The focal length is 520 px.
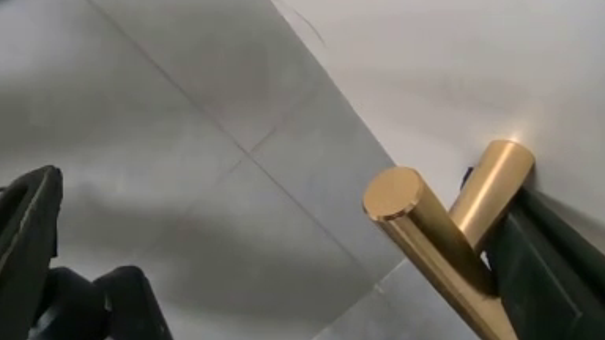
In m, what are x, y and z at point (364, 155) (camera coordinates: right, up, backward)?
(0.073, 0.017, -0.652)

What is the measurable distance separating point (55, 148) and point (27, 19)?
13.9 centimetres

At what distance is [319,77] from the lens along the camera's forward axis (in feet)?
1.898

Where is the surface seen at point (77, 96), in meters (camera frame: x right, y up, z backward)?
(-0.229, 0.076, -0.508)

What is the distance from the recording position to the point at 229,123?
576 mm

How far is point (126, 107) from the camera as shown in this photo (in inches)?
20.93

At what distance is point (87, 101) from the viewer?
1.688ft

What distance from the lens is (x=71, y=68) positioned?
1.609 ft

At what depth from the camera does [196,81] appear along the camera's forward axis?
0.536 m

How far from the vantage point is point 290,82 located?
0.569 m

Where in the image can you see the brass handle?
(440,238)

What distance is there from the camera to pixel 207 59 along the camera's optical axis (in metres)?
0.527
